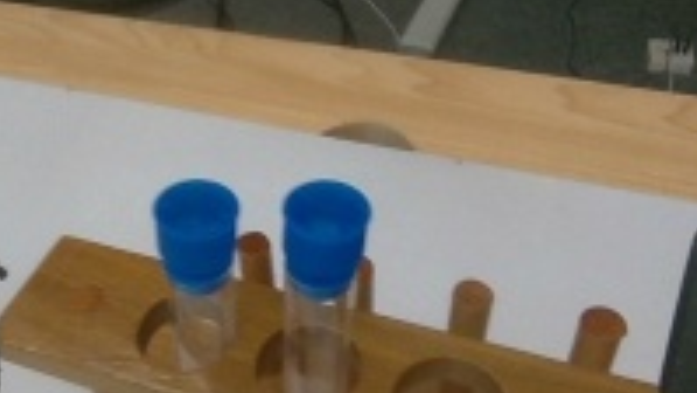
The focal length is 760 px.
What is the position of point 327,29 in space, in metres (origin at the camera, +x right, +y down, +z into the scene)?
(-0.049, -0.346, 1.607)

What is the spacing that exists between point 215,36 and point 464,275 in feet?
0.78

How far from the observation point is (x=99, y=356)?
0.17m

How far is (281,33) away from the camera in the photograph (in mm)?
1600

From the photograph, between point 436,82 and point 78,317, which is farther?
point 436,82

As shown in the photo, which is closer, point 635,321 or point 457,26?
point 635,321

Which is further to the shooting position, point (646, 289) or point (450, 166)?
point (450, 166)

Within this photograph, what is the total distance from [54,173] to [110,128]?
0.123 feet

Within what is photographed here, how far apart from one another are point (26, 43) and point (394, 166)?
265 millimetres

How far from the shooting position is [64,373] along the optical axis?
0.547ft

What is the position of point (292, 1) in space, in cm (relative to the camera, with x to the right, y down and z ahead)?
(-12.8, -42.7, 168.8)

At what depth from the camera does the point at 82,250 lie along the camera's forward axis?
18.8 cm

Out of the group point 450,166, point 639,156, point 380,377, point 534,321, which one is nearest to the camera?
point 380,377

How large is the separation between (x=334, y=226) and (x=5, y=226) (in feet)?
0.75

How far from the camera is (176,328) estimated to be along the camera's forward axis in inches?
6.35

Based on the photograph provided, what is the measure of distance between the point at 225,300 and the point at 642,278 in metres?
0.19

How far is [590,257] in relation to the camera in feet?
0.97

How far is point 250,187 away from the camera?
12.93 inches

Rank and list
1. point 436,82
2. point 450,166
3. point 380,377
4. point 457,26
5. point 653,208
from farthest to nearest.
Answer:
point 457,26 > point 436,82 > point 450,166 > point 653,208 > point 380,377

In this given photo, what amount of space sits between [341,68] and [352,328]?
0.924 ft

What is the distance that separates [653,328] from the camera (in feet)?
0.90

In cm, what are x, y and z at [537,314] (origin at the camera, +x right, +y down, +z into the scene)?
(6.6, 4.2, 27.8)

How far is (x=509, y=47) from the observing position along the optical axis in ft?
4.97
